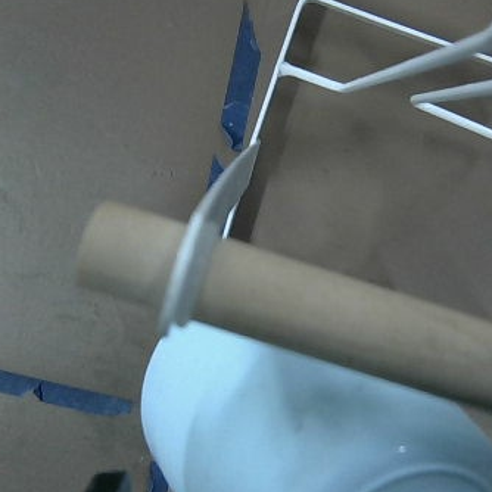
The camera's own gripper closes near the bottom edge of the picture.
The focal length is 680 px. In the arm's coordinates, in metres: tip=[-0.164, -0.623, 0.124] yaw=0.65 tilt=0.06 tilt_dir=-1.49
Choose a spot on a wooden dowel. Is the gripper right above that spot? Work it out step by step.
Wooden dowel: pixel (274, 298)
Spot straight below the gripper: (337, 490)
Gap right in the picture ≈ -0.010 m
Gap up in the picture ≈ 0.059 m
Picture right, in the arm's axes = (cos(yaw), sin(yaw)) = (cos(0.65), sin(0.65)) = (0.796, 0.605)
Picture up, in the arm's axes = (-sin(yaw), cos(yaw)) = (-0.605, 0.796)
Move = gap right · picture right + gap up · picture up = -0.010 · (0.796, 0.605) + 0.059 · (-0.605, 0.796) = (-0.044, 0.041) m
Target = tip + move = (-0.164, -0.623) + (-0.044, 0.041) = (-0.208, -0.582) m
Distance to move = √((-0.044)² + 0.041²) = 0.060 m
Lined up (within 0.02 m)? 0.060 ≥ 0.02, so no
